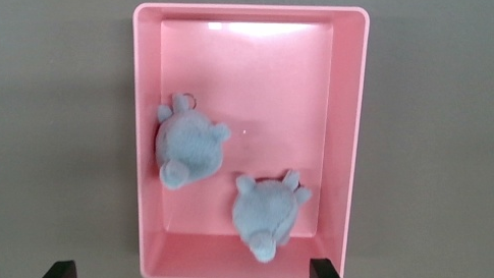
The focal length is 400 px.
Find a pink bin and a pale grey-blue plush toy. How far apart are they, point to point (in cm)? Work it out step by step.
Pink bin: at (272, 70), depth ≈ 50.9 cm
Pale grey-blue plush toy: at (265, 210), depth ≈ 48.3 cm
Gap in the image plane ≈ 17.5 cm
Depth gap = 50.9 − 48.3 = 2.6 cm
Total distance = √(gap in the image plane² + depth gap²) = √(17.5² + 2.6²) = 17.7 cm
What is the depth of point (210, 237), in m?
0.558
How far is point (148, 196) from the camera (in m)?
0.476
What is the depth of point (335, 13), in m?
0.420
